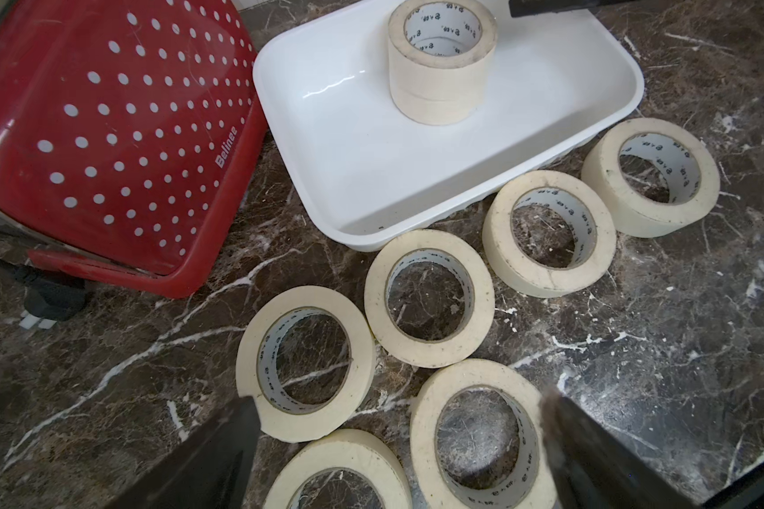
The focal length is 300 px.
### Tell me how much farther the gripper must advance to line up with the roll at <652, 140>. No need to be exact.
around 27 centimetres

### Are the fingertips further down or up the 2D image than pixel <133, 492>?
up

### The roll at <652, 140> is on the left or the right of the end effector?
right

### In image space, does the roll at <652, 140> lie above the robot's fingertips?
yes

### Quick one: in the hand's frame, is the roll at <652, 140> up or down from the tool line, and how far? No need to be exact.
up: 3 centimetres

